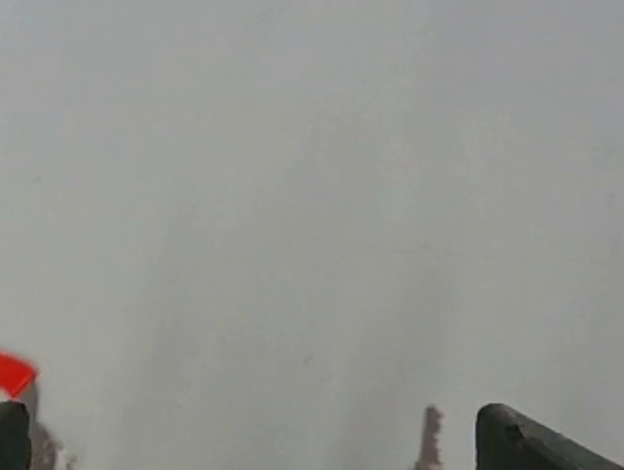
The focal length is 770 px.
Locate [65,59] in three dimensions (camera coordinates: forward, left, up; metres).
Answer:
(0.522, 0.166, 0.117)

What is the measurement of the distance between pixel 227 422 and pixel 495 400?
5.25 inches

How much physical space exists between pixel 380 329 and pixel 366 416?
0.152ft

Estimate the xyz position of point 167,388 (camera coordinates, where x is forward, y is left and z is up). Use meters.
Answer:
(0.397, 0.077, -0.082)

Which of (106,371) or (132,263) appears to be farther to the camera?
(132,263)

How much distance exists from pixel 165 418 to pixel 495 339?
0.569ft

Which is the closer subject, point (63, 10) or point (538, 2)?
point (538, 2)

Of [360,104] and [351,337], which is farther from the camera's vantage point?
[360,104]

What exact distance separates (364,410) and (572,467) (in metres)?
0.28

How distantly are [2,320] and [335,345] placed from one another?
195 mm

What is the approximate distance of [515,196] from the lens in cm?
42.4

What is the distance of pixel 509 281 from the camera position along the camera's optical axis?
0.40 meters

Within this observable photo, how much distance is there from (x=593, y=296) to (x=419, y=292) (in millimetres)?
85

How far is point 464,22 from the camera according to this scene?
0.49 m

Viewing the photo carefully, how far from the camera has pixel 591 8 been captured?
0.48 meters

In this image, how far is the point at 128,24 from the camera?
1.731 feet

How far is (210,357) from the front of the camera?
15.82 inches

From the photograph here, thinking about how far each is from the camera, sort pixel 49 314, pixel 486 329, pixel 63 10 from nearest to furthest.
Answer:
pixel 486 329, pixel 49 314, pixel 63 10

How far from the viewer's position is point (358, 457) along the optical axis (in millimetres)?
366

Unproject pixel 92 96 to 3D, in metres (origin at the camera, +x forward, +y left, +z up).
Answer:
(0.502, 0.143, 0.089)

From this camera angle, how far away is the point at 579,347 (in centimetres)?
37.9

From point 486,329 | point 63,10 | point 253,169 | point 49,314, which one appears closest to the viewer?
point 486,329

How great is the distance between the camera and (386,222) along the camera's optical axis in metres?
0.43
